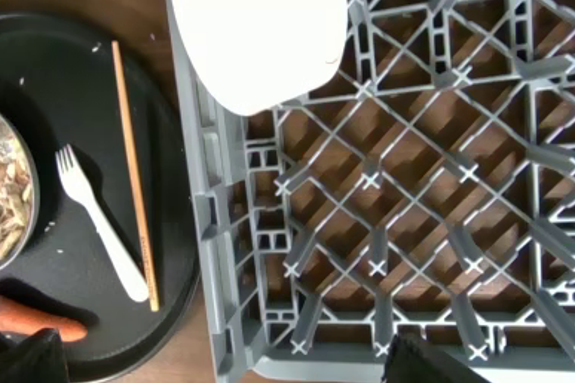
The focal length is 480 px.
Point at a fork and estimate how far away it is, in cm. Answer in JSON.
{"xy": [76, 186], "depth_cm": 44.7}
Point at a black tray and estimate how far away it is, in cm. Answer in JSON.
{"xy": [27, 60], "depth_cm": 45.0}
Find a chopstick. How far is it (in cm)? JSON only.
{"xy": [116, 52], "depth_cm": 39.6}
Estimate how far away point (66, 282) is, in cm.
47.7
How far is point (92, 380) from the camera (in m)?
0.468
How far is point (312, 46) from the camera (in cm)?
22.6
